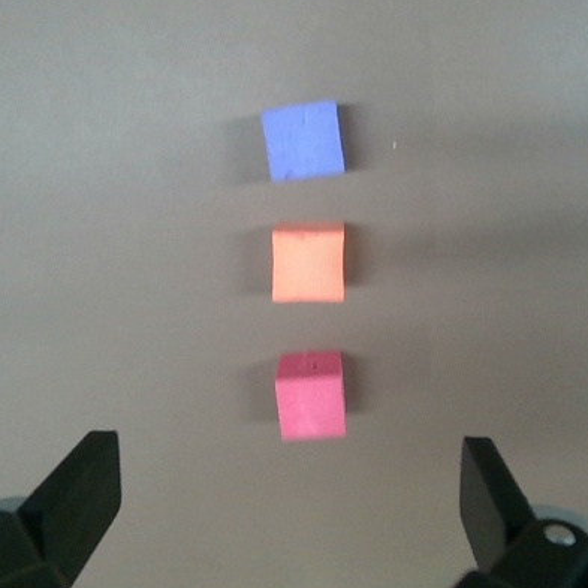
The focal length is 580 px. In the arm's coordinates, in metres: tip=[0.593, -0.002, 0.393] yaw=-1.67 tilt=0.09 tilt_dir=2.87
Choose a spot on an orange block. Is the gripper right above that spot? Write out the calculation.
Orange block: pixel (307, 264)
Going straight down, the gripper lands at: (322, 252)
Gap right in the image ≈ -0.012 m
Gap up in the image ≈ -0.009 m
Image right, in the arm's axes = (cos(yaw), sin(yaw)) = (cos(-1.67), sin(-1.67)) = (-0.099, -0.995)
Image up, in the arm's axes = (-sin(yaw), cos(yaw)) = (0.995, -0.099)
Move = gap right × image right + gap up × image up = -0.012 × (-0.099, -0.995) + (-0.009) × (0.995, -0.099) = (-0.008, 0.013) m
Goal = tip + move = (0.593, -0.002) + (-0.008, 0.013) = (0.585, 0.011) m
Distance to move = √((-0.008)² + 0.013²) = 0.015 m
Lined up (within 0.02 m)? 0.015 < 0.02, so yes
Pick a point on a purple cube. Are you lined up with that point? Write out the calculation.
Purple cube: pixel (301, 139)
Going straight down, the gripper lands at: (322, 252)
Gap right in the image ≈ -0.014 m
Gap up in the image ≈ 0.095 m
Image right, in the arm's axes = (cos(yaw), sin(yaw)) = (cos(-1.67), sin(-1.67)) = (-0.099, -0.995)
Image up, in the arm's axes = (-sin(yaw), cos(yaw)) = (0.995, -0.099)
Move = gap right × image right + gap up × image up = -0.014 × (-0.099, -0.995) + 0.095 × (0.995, -0.099) = (0.096, 0.005) m
Goal = tip + move = (0.593, -0.002) + (0.096, 0.005) = (0.689, 0.003) m
Distance to move = √(0.096² + 0.005²) = 0.096 m
Lined up (within 0.02 m)? 0.096 ≥ 0.02, so no
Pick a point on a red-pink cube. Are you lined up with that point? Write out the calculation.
Red-pink cube: pixel (310, 397)
Going straight down, the gripper lands at: (322, 252)
Gap right in the image ≈ -0.013 m
Gap up in the image ≈ -0.133 m
Image right, in the arm's axes = (cos(yaw), sin(yaw)) = (cos(-1.67), sin(-1.67)) = (-0.099, -0.995)
Image up, in the arm's axes = (-sin(yaw), cos(yaw)) = (0.995, -0.099)
Move = gap right × image right + gap up × image up = -0.013 × (-0.099, -0.995) + (-0.133) × (0.995, -0.099) = (-0.131, 0.026) m
Goal = tip + move = (0.593, -0.002) + (-0.131, 0.026) = (0.462, 0.024) m
Distance to move = √((-0.131)² + 0.026²) = 0.134 m
Lined up (within 0.02 m)? 0.134 ≥ 0.02, so no
